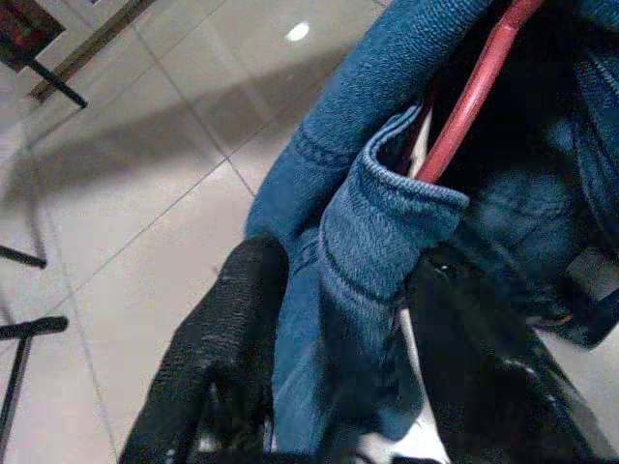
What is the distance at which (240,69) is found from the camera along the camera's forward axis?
41.42 inches

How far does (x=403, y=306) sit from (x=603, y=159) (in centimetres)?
6.5

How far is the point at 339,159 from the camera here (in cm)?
10.7

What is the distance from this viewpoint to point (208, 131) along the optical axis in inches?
40.31

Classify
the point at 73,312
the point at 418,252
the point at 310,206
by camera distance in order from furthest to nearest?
the point at 73,312 > the point at 310,206 > the point at 418,252

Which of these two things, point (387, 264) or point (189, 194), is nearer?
point (387, 264)

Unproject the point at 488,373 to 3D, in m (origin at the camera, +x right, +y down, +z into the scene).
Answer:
(0.028, 0.022, 0.062)

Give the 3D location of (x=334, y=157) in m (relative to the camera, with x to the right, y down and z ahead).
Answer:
(0.006, -0.020, 0.108)

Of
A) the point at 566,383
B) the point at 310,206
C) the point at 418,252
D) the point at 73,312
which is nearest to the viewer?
the point at 566,383

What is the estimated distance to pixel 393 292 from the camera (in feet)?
0.315

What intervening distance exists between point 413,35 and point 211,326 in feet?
0.239

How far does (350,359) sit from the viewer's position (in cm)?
12.3

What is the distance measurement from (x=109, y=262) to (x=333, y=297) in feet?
3.358

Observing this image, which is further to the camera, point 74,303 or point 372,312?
point 74,303

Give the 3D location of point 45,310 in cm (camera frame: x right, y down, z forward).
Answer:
(-68.0, 20.2, 100.1)

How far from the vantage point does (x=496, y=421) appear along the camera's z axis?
6.3 cm

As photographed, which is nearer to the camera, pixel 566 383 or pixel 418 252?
pixel 566 383

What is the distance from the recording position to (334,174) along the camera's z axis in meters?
0.111

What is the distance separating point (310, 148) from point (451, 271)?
5.3 cm

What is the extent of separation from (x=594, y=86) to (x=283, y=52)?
3.401ft

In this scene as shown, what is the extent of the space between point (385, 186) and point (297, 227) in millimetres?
49

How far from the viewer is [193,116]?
41.46 inches

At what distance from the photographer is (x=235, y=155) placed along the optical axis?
98.1cm
